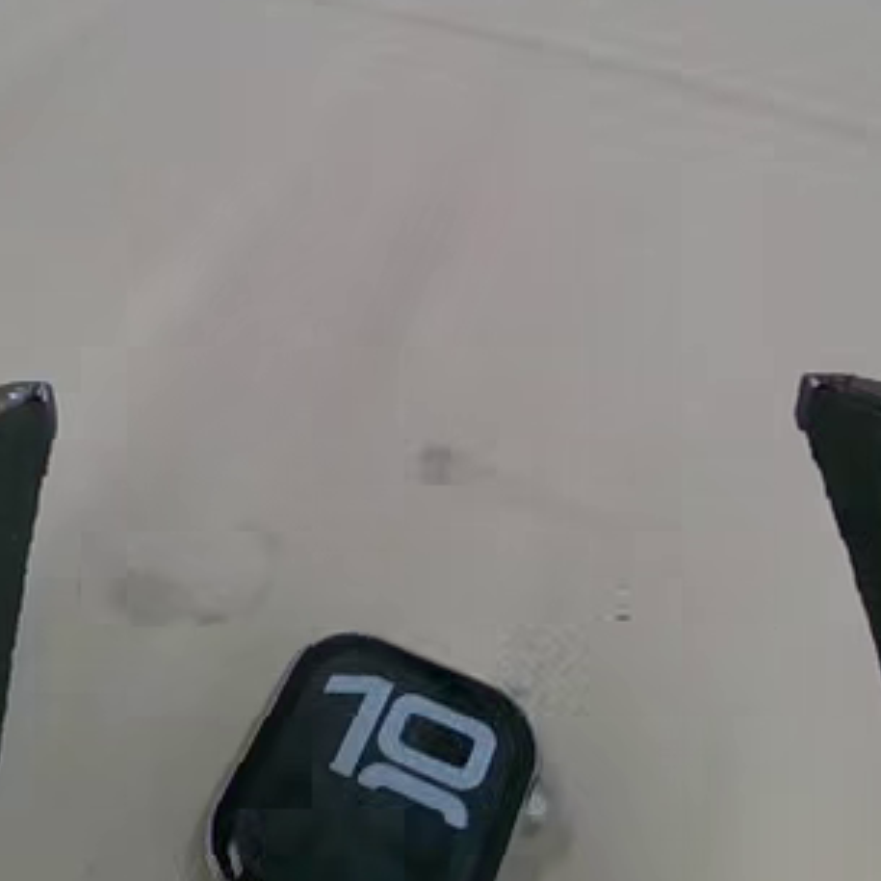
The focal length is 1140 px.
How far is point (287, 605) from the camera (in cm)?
16.3
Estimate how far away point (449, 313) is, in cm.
21.4
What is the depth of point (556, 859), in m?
0.136
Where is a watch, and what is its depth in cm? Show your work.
Pixel: (374, 804)
Edges: (247, 751), (499, 868)
Size in the image = √((499 − 247)² + (868 − 751)²) = 278 px
True size ≈ 3.2 cm
Depth = focal length × true size ÷ size in the image = 1140 × 3.2 ÷ 278 = 13.1 cm
